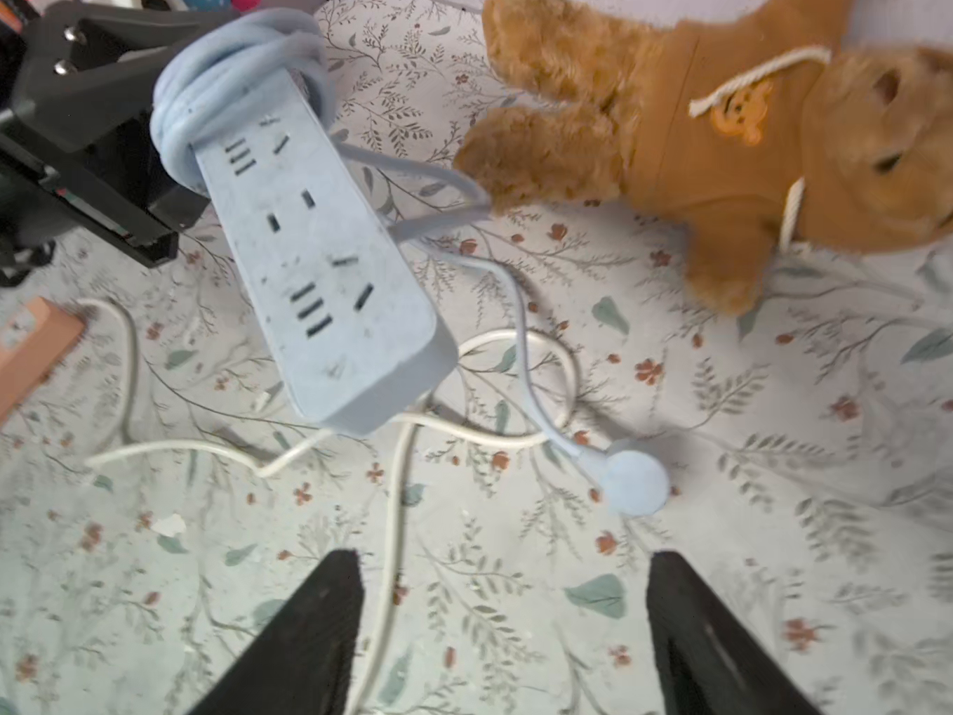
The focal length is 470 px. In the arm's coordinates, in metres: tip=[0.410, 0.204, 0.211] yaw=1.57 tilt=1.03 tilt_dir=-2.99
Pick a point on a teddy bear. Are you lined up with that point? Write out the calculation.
Teddy bear: pixel (747, 134)
Where the gripper would land if lowered vertically: (592, 605)
Error right in the image ≈ 0.117 m
Error up in the image ≈ 0.223 m
Image right, in the arm's axes = (cos(yaw), sin(yaw)) = (cos(1.57), sin(1.57)) = (0.001, 1.000)
Image up, in the arm's axes = (-sin(yaw), cos(yaw)) = (-1.000, 0.001)
Move = error right * image right + error up * image up = 0.117 * (0.001, 1.000) + 0.223 * (-1.000, 0.001) = (-0.223, 0.117) m
Goal = tip + move = (0.410, 0.204) + (-0.223, 0.117) = (0.187, 0.321) m
Distance to move = sqrt((-0.223)^2 + 0.117^2) = 0.252 m
Lined up (within 0.02 m)? 0.252 >= 0.02, so no
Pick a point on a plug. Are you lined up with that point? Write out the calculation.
Plug: pixel (634, 480)
Where the gripper would land if lowered vertically: (592, 605)
Error right in the image ≈ 0.030 m
Error up in the image ≈ 0.056 m
Image right, in the arm's axes = (cos(yaw), sin(yaw)) = (cos(1.57), sin(1.57)) = (0.001, 1.000)
Image up, in the arm's axes = (-sin(yaw), cos(yaw)) = (-1.000, 0.001)
Move = error right * image right + error up * image up = 0.030 * (0.001, 1.000) + 0.056 * (-1.000, 0.001) = (-0.056, 0.030) m
Goal = tip + move = (0.410, 0.204) + (-0.056, 0.030) = (0.354, 0.234) m
Distance to move = sqrt((-0.056)^2 + 0.030^2) = 0.064 m
Lined up (within 0.02 m)? 0.064 >= 0.02, so no
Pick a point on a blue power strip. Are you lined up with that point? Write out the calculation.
Blue power strip: pixel (316, 249)
Where the gripper would land if lowered vertically: (592, 605)
Error right in the image ≈ -0.056 m
Error up in the image ≈ 0.080 m
Image right, in the arm's axes = (cos(yaw), sin(yaw)) = (cos(1.57), sin(1.57)) = (0.001, 1.000)
Image up, in the arm's axes = (-sin(yaw), cos(yaw)) = (-1.000, 0.001)
Move = error right * image right + error up * image up = -0.056 * (0.001, 1.000) + 0.080 * (-1.000, 0.001) = (-0.080, -0.056) m
Goal = tip + move = (0.410, 0.204) + (-0.080, -0.056) = (0.330, 0.148) m
Distance to move = sqrt((-0.080)^2 + (-0.056)^2) = 0.098 m
Lined up (within 0.02 m)? 0.098 >= 0.02, so no
